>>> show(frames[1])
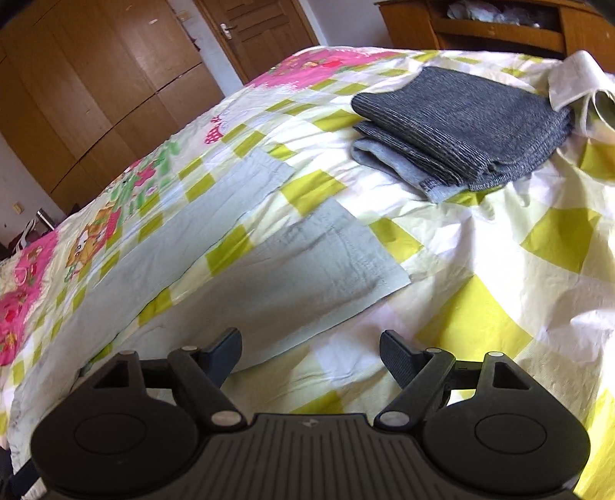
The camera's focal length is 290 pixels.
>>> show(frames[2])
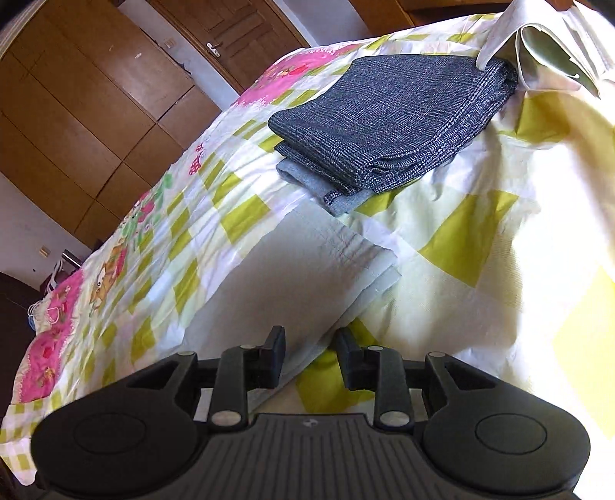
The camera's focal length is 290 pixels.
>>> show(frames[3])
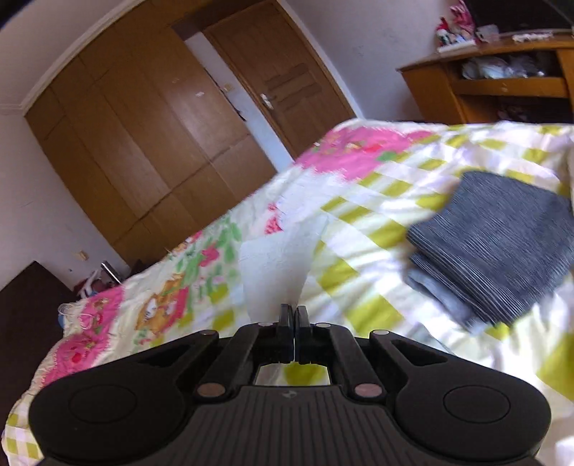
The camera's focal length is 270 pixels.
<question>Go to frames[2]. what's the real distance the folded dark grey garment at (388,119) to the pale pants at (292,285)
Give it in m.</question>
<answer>0.173 m</answer>
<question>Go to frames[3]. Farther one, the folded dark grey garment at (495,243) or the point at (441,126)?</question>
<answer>the point at (441,126)</answer>
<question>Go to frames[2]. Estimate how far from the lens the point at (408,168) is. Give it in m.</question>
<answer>0.202 m</answer>
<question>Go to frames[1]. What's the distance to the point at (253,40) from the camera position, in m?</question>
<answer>2.133 m</answer>
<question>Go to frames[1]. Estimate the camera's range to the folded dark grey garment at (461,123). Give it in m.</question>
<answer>0.236 m</answer>
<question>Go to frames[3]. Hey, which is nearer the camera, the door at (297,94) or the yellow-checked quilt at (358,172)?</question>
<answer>the yellow-checked quilt</answer>
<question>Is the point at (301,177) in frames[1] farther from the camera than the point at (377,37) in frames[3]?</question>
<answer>no</answer>
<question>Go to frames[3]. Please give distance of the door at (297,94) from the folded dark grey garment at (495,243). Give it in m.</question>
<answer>2.933 m</answer>
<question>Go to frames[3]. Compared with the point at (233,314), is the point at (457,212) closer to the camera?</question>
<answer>yes</answer>
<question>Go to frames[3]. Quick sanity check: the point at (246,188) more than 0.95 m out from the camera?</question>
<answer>yes</answer>
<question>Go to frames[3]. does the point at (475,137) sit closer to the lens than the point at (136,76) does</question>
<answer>yes</answer>
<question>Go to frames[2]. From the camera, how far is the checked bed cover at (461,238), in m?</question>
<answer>0.153 m</answer>
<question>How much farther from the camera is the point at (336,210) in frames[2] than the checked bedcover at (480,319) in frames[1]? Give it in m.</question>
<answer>0.092 m</answer>
